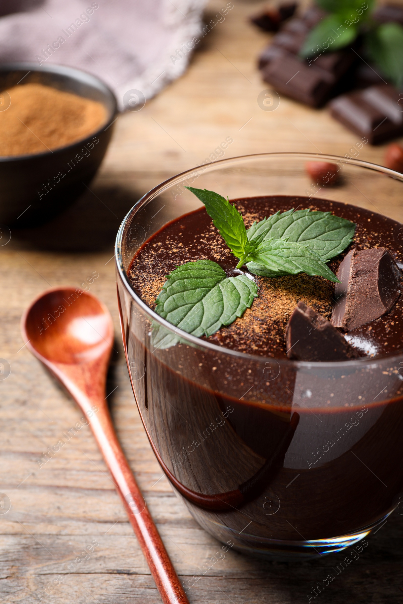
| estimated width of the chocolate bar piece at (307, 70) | 47 mm |
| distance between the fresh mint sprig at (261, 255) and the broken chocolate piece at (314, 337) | 37 mm |
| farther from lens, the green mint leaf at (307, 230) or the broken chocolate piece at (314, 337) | the green mint leaf |
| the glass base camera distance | 229 mm |
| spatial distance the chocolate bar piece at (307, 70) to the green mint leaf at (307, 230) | 248 mm |
